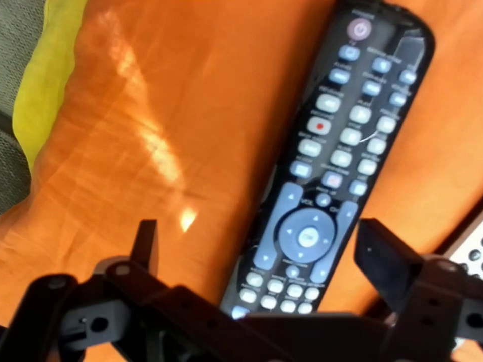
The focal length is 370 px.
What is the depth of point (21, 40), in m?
0.36
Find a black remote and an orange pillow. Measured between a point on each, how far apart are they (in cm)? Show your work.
Black remote: at (325, 161), depth ≈ 15.6 cm
Orange pillow: at (192, 120), depth ≈ 17.3 cm
Gap across the image ≈ 5.9 cm
Depth gap = 17.3 - 15.6 = 1.7 cm
Straight-line distance = √(gap across the image² + depth gap²) = √(5.9² + 1.7²) = 6.1 cm
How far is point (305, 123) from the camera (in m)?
0.15
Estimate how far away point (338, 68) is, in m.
0.14
